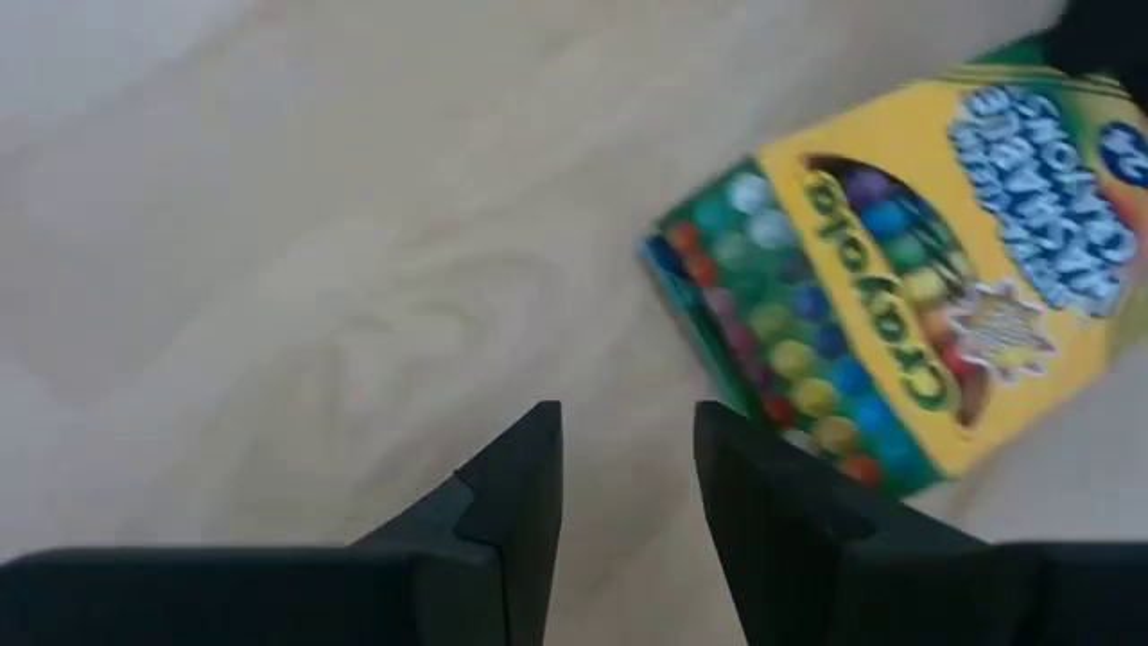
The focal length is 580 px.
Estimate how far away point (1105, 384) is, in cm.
15.2
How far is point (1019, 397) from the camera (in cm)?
12.7
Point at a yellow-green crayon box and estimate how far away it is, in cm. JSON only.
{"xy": [903, 266], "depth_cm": 12.7}
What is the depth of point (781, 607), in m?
0.072
